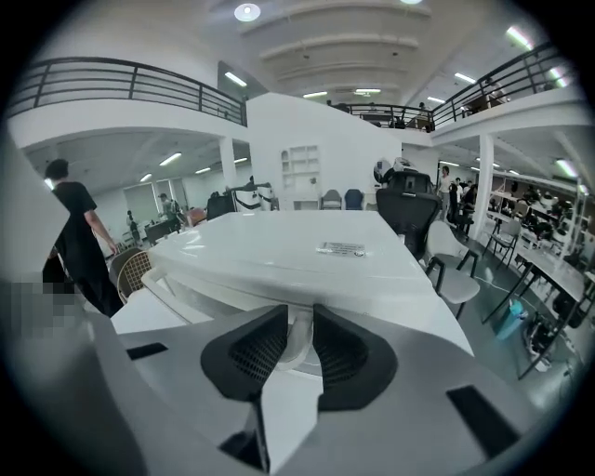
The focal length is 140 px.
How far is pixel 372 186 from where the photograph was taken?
9.984ft

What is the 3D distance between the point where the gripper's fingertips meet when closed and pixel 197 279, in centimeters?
10.8

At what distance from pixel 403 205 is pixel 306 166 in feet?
8.899

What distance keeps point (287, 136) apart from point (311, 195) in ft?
5.088

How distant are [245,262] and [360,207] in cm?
345.6

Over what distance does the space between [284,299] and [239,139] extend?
4.057 metres

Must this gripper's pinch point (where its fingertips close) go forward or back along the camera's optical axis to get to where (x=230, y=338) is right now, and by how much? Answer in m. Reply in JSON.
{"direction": "back", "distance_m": 0.052}

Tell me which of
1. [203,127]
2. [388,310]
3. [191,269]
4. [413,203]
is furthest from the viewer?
[203,127]

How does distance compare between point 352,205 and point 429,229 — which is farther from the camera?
point 352,205

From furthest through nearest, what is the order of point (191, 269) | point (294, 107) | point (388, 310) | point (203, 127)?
1. point (294, 107)
2. point (203, 127)
3. point (191, 269)
4. point (388, 310)

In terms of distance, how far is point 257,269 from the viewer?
12.4 centimetres

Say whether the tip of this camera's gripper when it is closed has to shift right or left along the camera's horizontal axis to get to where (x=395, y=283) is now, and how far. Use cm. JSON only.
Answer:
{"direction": "right", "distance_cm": 8.8}

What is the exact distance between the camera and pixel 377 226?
0.188 m

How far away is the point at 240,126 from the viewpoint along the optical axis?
2.859 metres

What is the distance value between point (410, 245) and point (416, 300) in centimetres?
131.5

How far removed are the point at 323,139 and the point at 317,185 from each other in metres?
1.080

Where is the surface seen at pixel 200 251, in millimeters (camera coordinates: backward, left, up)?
(-154, 123, -18)

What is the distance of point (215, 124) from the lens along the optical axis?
2222mm

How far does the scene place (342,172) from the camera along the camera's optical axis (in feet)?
10.073

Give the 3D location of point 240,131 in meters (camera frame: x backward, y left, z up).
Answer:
(-2.903, 1.466, 2.674)

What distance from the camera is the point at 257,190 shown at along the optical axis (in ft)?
9.619

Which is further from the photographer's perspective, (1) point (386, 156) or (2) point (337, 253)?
(1) point (386, 156)

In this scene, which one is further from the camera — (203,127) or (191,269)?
(203,127)

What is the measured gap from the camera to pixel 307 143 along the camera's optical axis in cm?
290.2

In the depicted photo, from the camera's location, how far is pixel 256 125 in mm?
2862

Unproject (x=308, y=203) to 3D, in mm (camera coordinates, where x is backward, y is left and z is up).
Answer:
(-3394, -240, 844)

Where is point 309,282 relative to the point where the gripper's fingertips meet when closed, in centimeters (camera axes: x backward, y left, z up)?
(-0.3, -1.6, 1.7)
